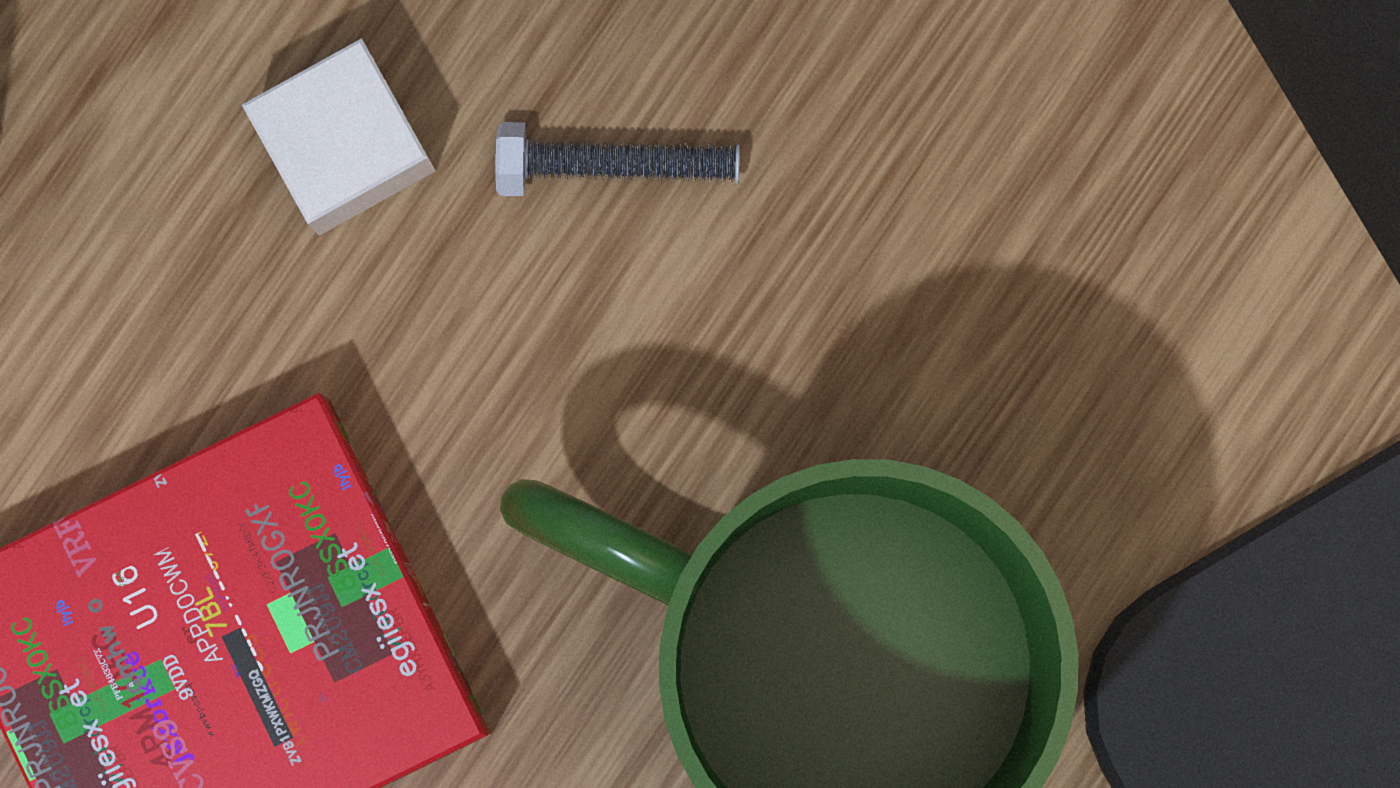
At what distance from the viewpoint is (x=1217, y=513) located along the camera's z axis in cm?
92.3

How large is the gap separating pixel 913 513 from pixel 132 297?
6.23 inches

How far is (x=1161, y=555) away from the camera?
92.2 cm

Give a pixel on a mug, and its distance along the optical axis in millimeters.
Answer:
[845,630], 918 millimeters

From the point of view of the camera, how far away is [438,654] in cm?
89.4

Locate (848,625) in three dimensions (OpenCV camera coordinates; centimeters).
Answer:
(2.9, 4.5, 91.8)

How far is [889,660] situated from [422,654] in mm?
92

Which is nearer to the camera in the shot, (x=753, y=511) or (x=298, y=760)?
(x=753, y=511)

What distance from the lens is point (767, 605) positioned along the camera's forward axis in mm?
918

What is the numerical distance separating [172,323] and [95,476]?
0.033 m

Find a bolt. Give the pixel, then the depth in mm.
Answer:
[602, 161], 919 mm

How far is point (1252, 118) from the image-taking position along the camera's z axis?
92.7cm

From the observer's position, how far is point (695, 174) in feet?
3.013

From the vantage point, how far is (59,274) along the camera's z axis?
92.7 centimetres

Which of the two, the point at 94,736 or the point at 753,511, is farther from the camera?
the point at 94,736

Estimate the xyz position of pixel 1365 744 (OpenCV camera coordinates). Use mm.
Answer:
(128, 67, 910)

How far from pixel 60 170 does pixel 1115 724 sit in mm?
232

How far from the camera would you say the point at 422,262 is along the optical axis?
92.7cm
